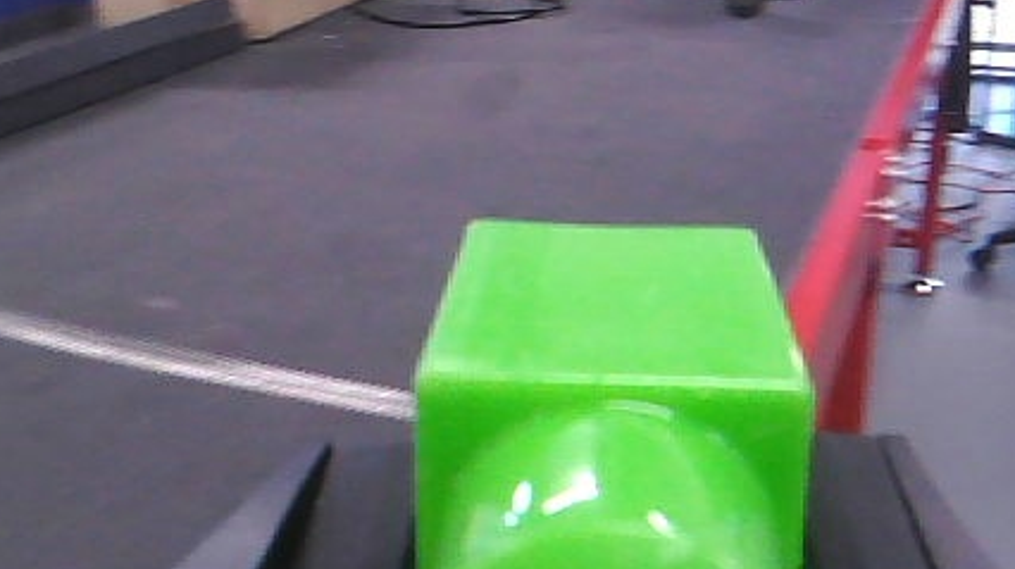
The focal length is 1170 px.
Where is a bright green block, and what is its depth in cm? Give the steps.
Pixel: (613, 382)
Edges: (417, 510), (800, 520)
Apparent size = sqrt((800 - 417)**2 + (520 - 510)**2) = 383 px
True size ~ 3.1 cm
Distance = focal length * true size / apparent size = 1170 * 3.1 / 383 = 9.5 cm
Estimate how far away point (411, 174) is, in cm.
116.4
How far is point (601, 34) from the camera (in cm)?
171.8
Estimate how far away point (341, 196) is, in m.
1.12
